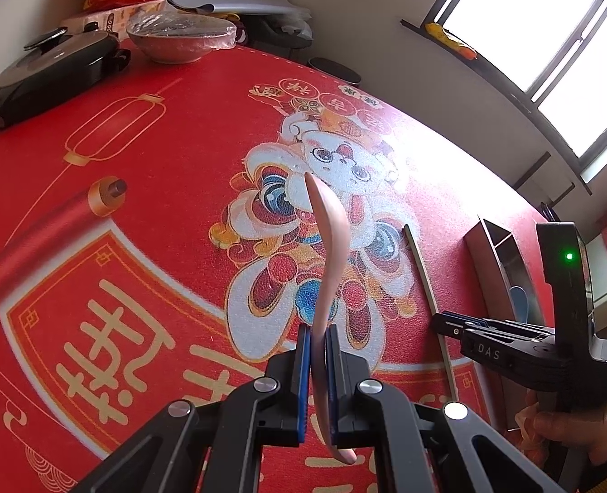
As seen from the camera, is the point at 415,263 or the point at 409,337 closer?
the point at 409,337

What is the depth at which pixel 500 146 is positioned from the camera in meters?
1.13

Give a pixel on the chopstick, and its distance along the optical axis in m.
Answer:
(422, 270), 0.271 m

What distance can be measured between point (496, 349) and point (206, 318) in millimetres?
190

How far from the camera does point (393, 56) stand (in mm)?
973

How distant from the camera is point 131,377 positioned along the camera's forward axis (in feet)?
0.45

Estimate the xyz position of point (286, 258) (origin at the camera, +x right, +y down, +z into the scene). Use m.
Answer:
(-0.014, 0.010, 0.228)

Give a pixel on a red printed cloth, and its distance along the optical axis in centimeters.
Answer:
(137, 184), 21.7 centimeters

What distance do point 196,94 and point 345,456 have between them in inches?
16.44

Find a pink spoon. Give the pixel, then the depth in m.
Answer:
(331, 240), 0.115 m

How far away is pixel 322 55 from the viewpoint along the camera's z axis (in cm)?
104.0

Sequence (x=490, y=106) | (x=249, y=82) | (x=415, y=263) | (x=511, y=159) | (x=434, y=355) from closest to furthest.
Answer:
(x=434, y=355), (x=415, y=263), (x=249, y=82), (x=490, y=106), (x=511, y=159)

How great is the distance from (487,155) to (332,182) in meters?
1.35

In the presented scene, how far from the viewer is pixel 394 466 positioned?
4.5 cm

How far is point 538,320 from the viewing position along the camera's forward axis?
26.3 centimetres

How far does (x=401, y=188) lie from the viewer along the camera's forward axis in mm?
352

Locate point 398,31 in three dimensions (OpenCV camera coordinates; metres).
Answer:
(0.389, -0.927, 0.875)

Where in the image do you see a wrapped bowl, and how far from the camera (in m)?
(180, 37), 0.297 m

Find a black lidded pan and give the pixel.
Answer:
[50, 72]

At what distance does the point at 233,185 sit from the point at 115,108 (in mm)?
213

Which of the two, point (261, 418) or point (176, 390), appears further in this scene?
point (176, 390)

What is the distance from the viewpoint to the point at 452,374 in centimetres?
21.1
